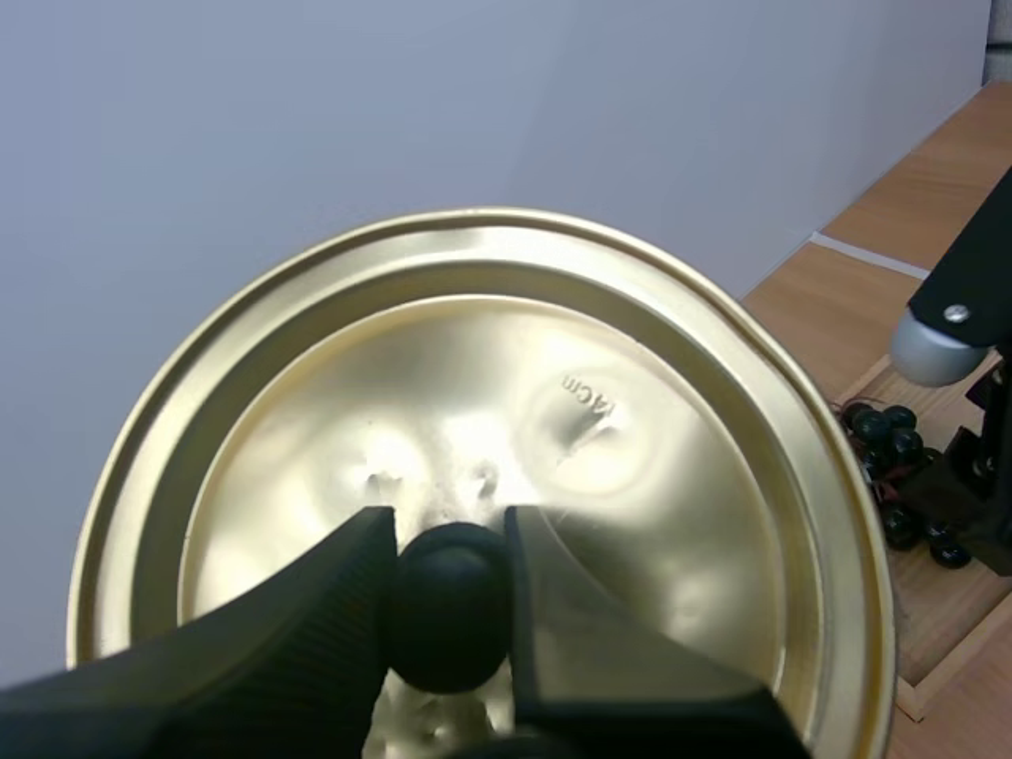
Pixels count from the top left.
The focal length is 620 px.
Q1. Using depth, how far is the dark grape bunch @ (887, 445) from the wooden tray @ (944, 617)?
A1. The wooden tray @ (944, 617) lies at a distance from the dark grape bunch @ (887, 445) of about 10.3 cm.

